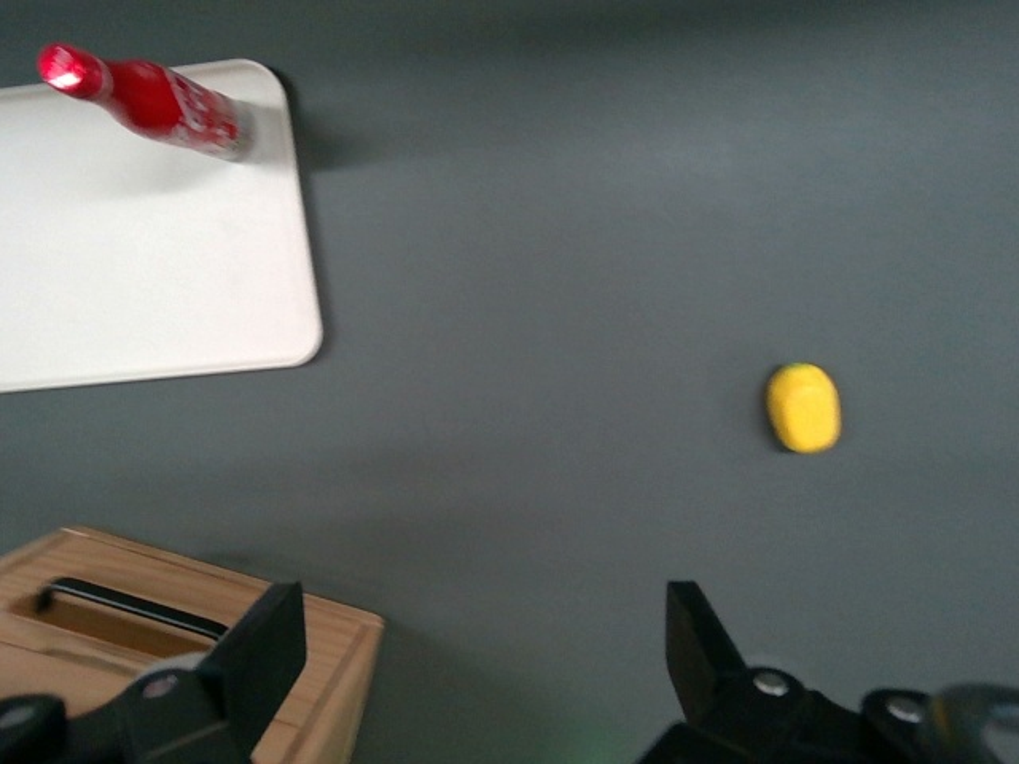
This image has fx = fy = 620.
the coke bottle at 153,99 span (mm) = 156
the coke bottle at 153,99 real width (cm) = 4.9
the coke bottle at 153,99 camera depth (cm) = 40.7
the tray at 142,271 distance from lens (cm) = 56.4
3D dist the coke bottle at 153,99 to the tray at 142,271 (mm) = 207
